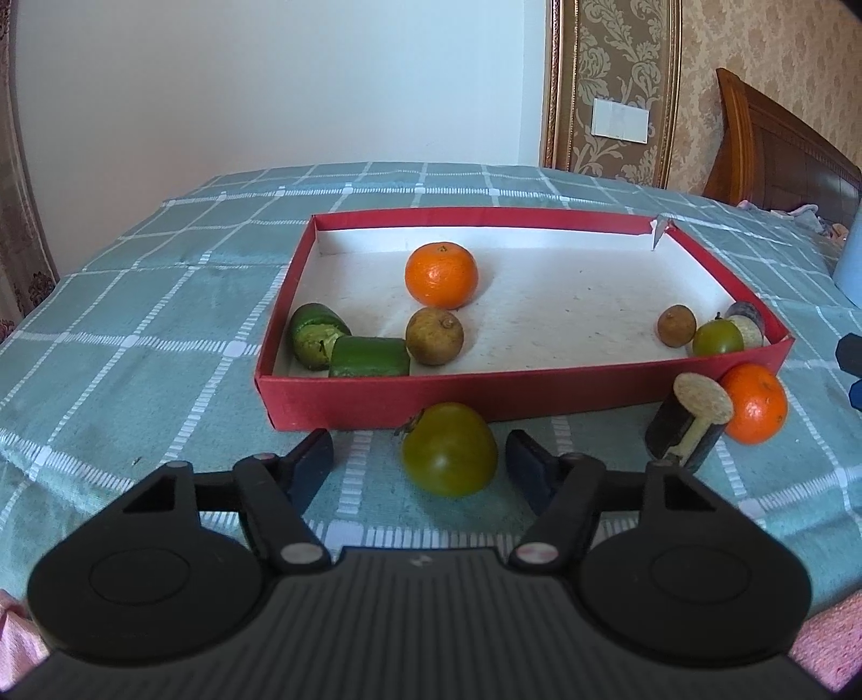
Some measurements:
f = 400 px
Depth reading at the green round fruit at (447,448)?
1: 8 centimetres 2: 13 centimetres 3: 4 centimetres
2
Judging by the image, how wide do you think the green round fruit at (447,448) is?
1: 7 centimetres 2: 2 centimetres 3: 3 centimetres 4: 13 centimetres
3
will need to grip the brown round fruit at (435,334), how wide is it
1: 4 centimetres 2: 3 centimetres
2
